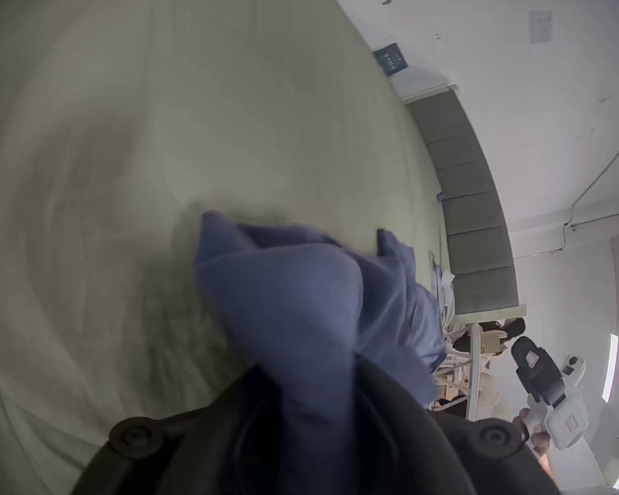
Prompt: Depth of the spot at pixel x=414, y=117 from the viewer? No need to be exact.
Response: Around 40 in.

Prompt: Along the viewing direction, how far away is the spot at pixel x=478, y=127? No need to be exact.
Response: Roughly 50 in from the viewpoint.

Prompt: Figure out whether the spot at pixel x=413, y=97 or the spot at pixel x=422, y=236 is nearer the camera.
Response: The spot at pixel x=422, y=236 sits closer.

Prompt: Estimate how far the spot at pixel x=434, y=155 lies from the spot at pixel x=454, y=172 in the physical scene. No need to be exact.
Response: approx 5 in

Prompt: Could you tell me how far apart the spot at pixel x=414, y=117 and the spot at pixel x=478, y=127 really are? No need to be exact.
Response: About 29 in, straight-line.

Prompt: Is the separation between the spot at pixel x=454, y=172 and the camera under 20 in? True or false?
Response: False

